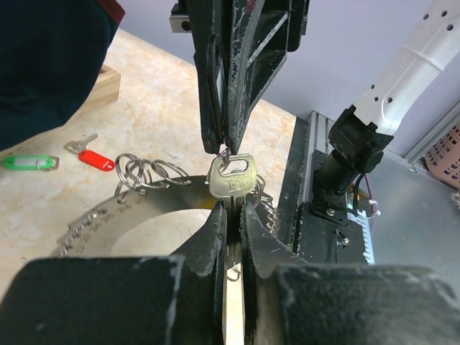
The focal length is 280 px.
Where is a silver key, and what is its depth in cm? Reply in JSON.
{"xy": [74, 147], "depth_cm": 37.8}
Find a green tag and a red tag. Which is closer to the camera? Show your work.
Green tag: pixel (21, 162), depth ≈ 33.0 cm
Red tag: pixel (87, 156), depth ≈ 37.3 cm
Compare the depths: 33.0 < 37.3
Closer to the camera: green tag
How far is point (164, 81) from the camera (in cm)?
60.2
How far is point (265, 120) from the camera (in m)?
0.645
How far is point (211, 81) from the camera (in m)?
0.109
